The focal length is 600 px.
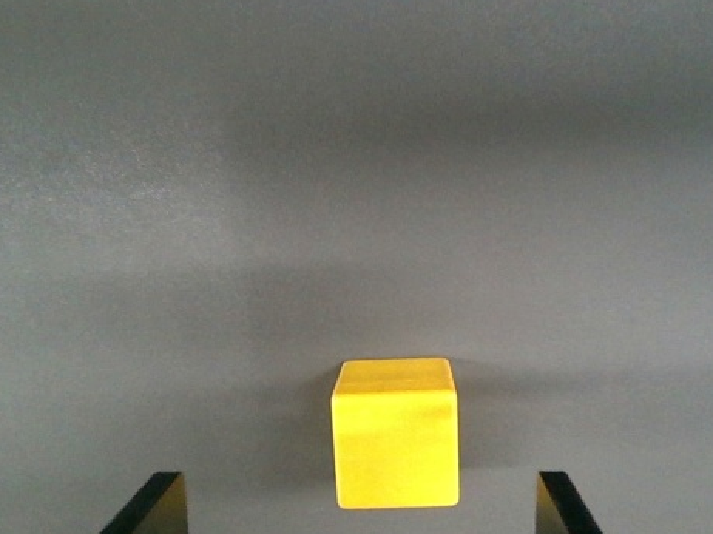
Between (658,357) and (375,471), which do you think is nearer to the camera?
(375,471)

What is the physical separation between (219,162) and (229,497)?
0.539ft

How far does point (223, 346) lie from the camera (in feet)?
0.95

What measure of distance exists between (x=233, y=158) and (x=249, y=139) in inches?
0.43

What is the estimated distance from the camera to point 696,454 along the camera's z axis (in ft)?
0.92

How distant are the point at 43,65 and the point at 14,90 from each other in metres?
0.02

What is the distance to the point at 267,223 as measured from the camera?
27.9 cm

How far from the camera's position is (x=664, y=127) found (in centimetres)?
26.1

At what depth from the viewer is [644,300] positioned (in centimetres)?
27.1

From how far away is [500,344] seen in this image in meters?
0.28

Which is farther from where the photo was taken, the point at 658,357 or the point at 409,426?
the point at 658,357

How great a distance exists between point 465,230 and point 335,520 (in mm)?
158

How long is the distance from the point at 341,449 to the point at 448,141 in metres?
0.14

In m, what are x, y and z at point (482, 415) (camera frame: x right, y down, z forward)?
(0.061, 0.072, 0.284)

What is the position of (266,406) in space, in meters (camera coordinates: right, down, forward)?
(-0.044, 0.068, 0.291)

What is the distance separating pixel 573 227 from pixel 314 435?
15.8 cm

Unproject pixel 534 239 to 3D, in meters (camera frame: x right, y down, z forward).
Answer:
(0.082, -0.012, 0.271)

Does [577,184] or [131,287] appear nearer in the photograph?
[577,184]

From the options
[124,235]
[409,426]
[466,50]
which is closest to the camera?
[409,426]

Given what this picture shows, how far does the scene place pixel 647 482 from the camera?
28.2 cm

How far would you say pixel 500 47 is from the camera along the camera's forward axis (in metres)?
0.26

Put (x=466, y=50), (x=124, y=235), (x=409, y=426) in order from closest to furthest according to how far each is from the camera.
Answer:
(x=409, y=426) → (x=466, y=50) → (x=124, y=235)

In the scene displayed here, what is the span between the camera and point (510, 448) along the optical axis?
0.28 m
